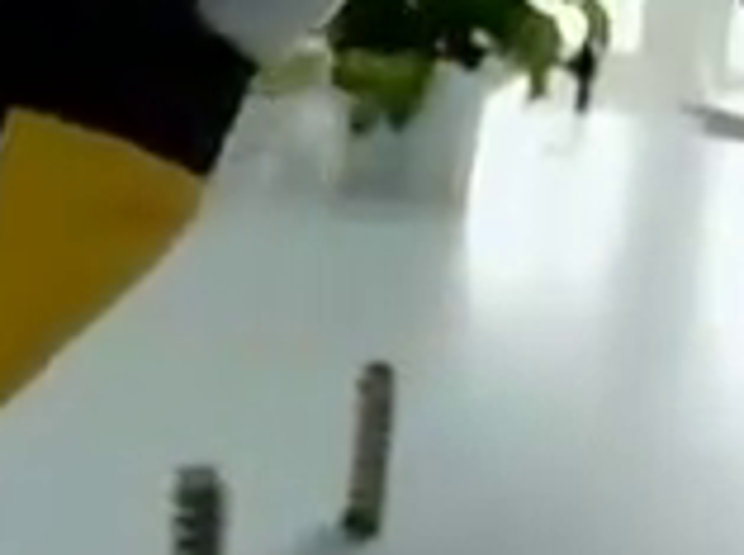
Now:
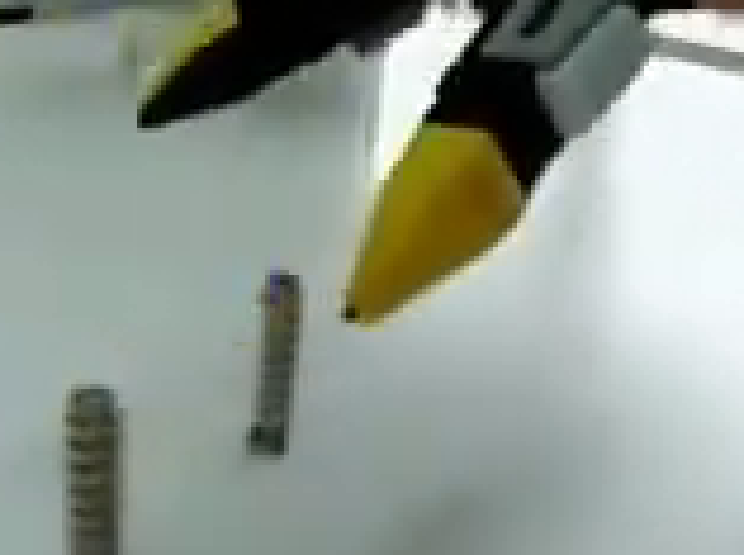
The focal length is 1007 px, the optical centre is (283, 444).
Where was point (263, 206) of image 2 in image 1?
[363, 297]
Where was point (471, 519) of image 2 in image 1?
out of view
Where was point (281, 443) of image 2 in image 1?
[373, 525]
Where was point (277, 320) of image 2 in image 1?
[371, 407]
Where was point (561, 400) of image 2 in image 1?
[640, 480]
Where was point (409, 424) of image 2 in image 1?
[492, 502]
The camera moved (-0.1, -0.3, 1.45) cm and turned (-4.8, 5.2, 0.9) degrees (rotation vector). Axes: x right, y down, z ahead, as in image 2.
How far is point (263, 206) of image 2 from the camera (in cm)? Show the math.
In image 1: (363, 297)
Lens distortion: small
Without the rotation = (363, 297) rotated by (4.8, -5.2, -0.9) degrees = (269, 210)
Shift in x = 269 − 263 = 6 px, too small to triangulate
Depth ≈ 58.9 cm
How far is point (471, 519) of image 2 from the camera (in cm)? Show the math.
In image 1: out of view, so can't triangulate
Depth ≈ 30.6 cm
